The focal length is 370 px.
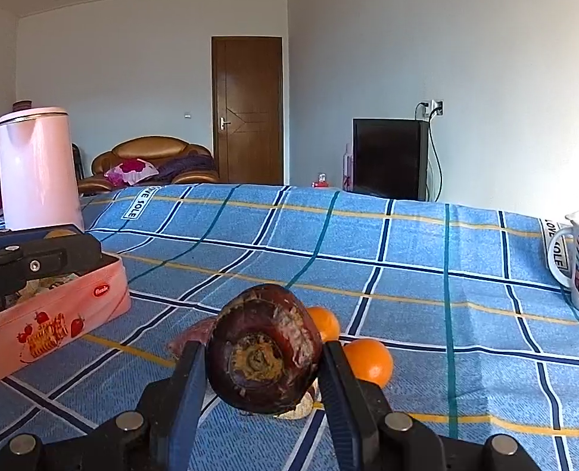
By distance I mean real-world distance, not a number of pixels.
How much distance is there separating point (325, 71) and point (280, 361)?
11.219 feet

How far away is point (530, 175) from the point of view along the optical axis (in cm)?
113.3

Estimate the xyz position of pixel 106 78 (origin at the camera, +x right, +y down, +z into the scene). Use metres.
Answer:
(-2.158, -1.928, 3.733)

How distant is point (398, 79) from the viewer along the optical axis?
6.472 feet

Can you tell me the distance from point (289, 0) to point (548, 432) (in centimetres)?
496.5

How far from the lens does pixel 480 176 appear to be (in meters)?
1.415

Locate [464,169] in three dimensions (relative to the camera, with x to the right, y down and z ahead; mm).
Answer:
(798, -305, 1518)

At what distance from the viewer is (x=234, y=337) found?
0.357 feet

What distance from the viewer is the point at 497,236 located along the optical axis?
16.04 inches

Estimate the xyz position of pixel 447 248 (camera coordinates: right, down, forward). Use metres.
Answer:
(0.191, 0.013, 0.415)

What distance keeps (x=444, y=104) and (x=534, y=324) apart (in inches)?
62.69

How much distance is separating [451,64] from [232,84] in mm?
3315

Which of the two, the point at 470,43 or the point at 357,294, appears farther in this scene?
the point at 470,43

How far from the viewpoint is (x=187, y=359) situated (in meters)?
0.097

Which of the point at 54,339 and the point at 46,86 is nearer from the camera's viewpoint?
the point at 54,339

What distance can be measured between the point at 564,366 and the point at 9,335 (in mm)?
418

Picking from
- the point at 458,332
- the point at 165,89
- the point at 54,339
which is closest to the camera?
the point at 54,339

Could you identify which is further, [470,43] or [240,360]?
[470,43]

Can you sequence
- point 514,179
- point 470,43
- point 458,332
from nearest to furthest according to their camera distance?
point 458,332 < point 514,179 < point 470,43

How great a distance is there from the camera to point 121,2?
351.1 centimetres

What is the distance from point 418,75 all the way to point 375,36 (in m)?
0.619

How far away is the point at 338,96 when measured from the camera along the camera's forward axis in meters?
2.882

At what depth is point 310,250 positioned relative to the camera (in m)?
0.446
